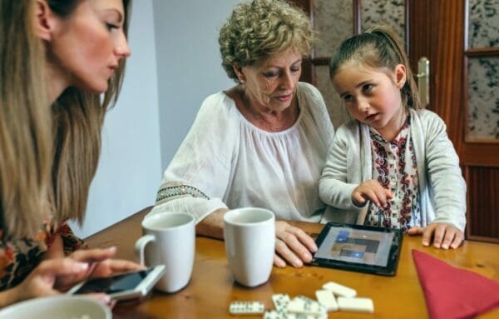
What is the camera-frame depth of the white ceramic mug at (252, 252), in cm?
76.6
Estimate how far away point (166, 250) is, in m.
0.75
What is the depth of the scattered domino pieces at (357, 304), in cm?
70.2
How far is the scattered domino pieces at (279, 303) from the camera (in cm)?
71.1
